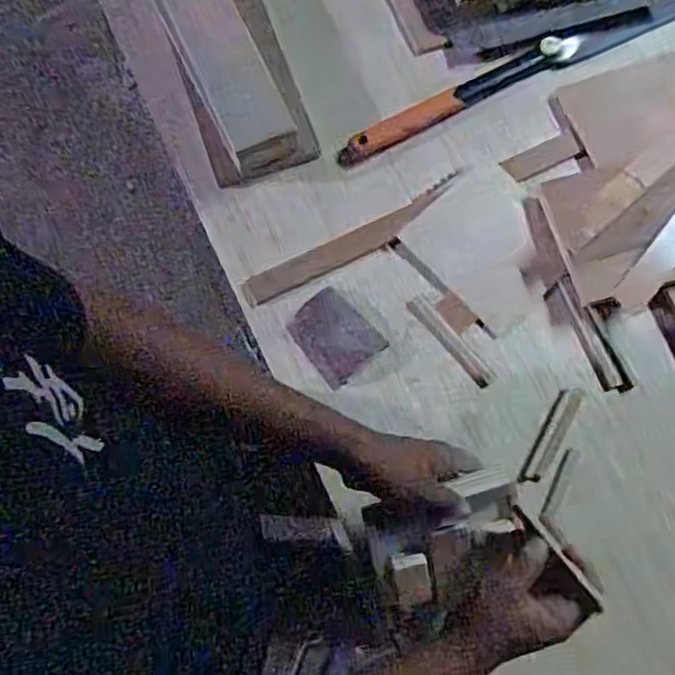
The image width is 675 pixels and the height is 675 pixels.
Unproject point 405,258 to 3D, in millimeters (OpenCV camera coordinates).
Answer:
(82, -95, 763)

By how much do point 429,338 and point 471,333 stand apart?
5.1 cm

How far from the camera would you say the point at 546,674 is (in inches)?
25.97

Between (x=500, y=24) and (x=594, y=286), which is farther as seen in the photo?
(x=500, y=24)

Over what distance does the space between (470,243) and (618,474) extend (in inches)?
12.30

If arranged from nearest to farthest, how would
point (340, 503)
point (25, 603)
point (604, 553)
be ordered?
point (25, 603) → point (340, 503) → point (604, 553)

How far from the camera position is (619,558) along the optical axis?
68.3cm

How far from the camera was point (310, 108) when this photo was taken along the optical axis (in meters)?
0.887

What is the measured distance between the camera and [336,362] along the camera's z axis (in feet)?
2.400

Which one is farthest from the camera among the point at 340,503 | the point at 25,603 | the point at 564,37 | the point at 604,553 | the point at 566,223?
the point at 564,37

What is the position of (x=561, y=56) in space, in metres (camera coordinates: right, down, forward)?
(0.295, -0.370, 0.834)

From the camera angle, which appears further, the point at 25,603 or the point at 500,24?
the point at 500,24

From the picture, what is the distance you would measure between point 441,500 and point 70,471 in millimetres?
319

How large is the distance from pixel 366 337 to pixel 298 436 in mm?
231

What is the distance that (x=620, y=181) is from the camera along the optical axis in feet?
2.480

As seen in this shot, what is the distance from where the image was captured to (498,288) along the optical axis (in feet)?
2.479

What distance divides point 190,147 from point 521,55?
44.7cm

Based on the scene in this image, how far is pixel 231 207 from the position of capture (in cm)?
80.5

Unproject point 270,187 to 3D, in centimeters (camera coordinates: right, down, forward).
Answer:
(-8.5, -18.9, 79.7)

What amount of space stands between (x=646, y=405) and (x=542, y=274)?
188 millimetres

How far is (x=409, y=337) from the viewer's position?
29.37 inches

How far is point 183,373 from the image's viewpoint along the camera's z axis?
1.704 ft
